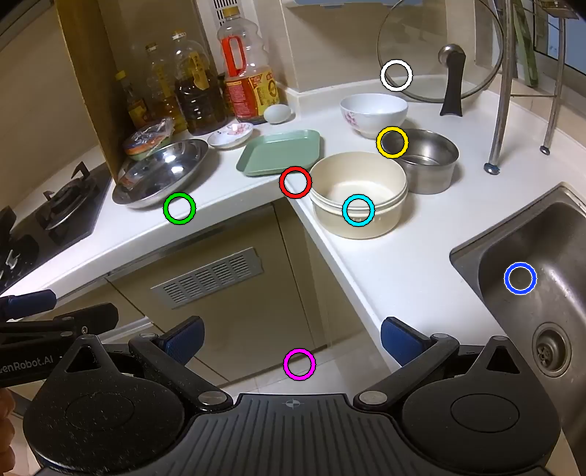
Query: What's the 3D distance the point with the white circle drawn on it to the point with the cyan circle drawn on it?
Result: The distance is about 53.7 centimeters.
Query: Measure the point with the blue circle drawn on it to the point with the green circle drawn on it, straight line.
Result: About 54.1 centimeters apart.
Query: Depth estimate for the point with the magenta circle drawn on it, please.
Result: I'd estimate 102.1 centimeters.
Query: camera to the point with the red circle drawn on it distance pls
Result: Maybe 39.7 centimeters.
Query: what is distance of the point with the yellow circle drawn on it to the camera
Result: 37.1 centimeters, roughly.
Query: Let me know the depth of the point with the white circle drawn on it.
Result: 55.6 centimeters from the camera.
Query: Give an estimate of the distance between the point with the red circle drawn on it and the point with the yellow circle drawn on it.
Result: 16.2 centimeters
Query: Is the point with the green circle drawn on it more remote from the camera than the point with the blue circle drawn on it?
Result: yes
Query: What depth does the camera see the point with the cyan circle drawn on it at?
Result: It's roughly 27.1 centimeters from the lens.
